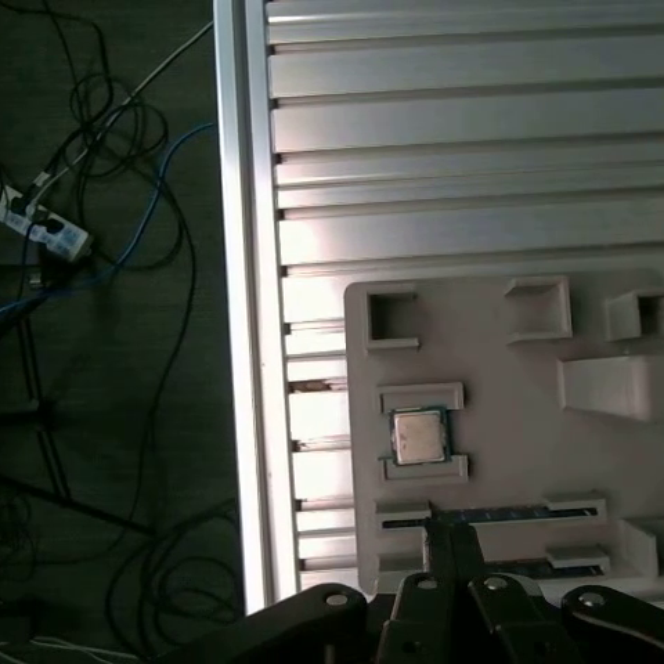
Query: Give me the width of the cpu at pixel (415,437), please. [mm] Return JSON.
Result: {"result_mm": 37}
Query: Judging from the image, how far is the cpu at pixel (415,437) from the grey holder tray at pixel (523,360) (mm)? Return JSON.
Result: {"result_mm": 89}
